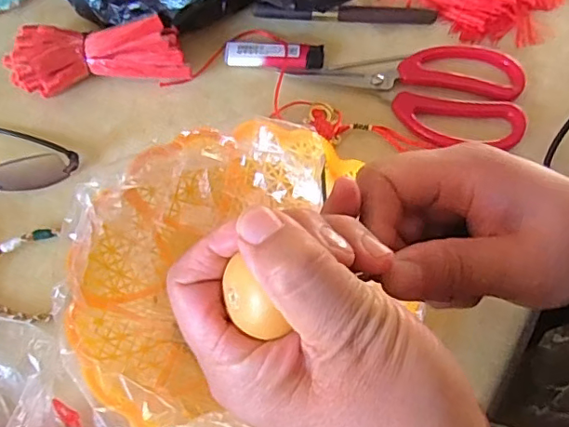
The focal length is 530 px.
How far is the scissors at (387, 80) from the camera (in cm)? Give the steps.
Opposite edges: (287, 73), (525, 88)
Physical size parallel to the image plane: about 19.0 cm
Size in pixels = sqrt((525 - 287)^2 + (88 - 73)^2) = 238 px
Depth = focal length * physical size / size in pixels = 530 * 19.0 / 238 = 42.3 cm
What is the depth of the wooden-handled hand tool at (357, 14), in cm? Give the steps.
Opposite edges: (252, 11), (438, 17)
Physical size parallel to the image plane: about 15.8 cm
Size in pixels = sqrt((438 - 252)^2 + (17 - 11)^2) = 186 px
Depth = focal length * physical size / size in pixels = 530 * 15.8 / 186 = 45.0 cm
